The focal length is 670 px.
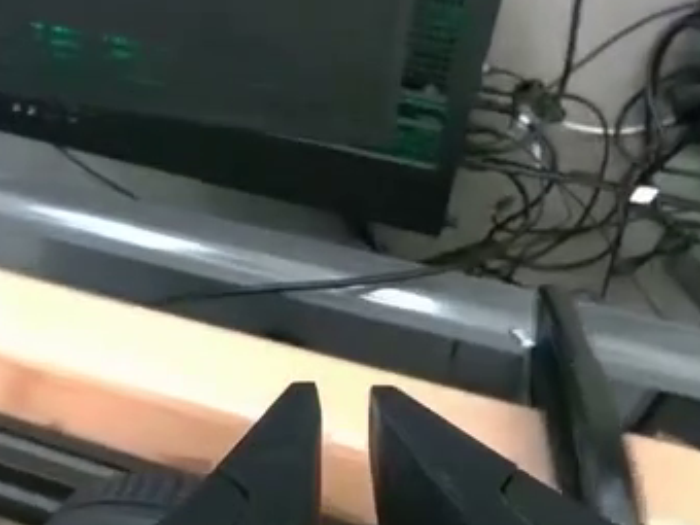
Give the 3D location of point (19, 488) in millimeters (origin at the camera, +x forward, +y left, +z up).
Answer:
(185, 97, -66)

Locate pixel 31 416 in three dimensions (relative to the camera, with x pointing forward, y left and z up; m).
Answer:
(0.186, 0.093, -0.045)

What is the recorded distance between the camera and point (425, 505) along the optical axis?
3.14 inches

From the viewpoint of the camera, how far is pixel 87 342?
0.19 metres

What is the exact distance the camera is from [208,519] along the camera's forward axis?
0.201ft

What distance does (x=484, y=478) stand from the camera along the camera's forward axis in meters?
0.07

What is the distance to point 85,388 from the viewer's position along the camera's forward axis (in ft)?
0.59

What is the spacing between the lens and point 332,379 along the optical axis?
0.620ft

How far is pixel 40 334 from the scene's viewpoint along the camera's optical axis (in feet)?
0.63

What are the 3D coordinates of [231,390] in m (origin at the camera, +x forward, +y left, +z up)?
(0.182, 0.033, -0.035)

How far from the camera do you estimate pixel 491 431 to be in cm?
17.7

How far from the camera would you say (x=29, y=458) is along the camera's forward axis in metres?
0.18
